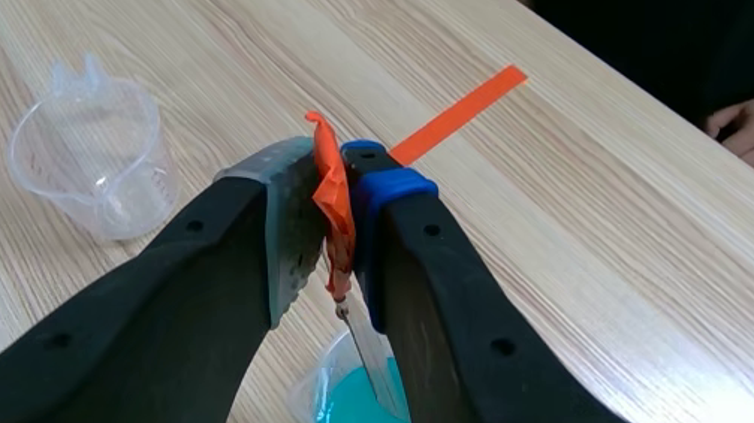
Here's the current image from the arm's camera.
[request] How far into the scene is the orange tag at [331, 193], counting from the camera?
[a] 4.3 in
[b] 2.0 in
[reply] a
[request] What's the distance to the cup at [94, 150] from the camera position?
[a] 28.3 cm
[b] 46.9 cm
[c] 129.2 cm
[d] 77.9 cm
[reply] b
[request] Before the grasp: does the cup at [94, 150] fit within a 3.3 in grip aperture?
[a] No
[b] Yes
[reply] a
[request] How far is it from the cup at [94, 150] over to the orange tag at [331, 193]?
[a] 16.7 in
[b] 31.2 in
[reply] a
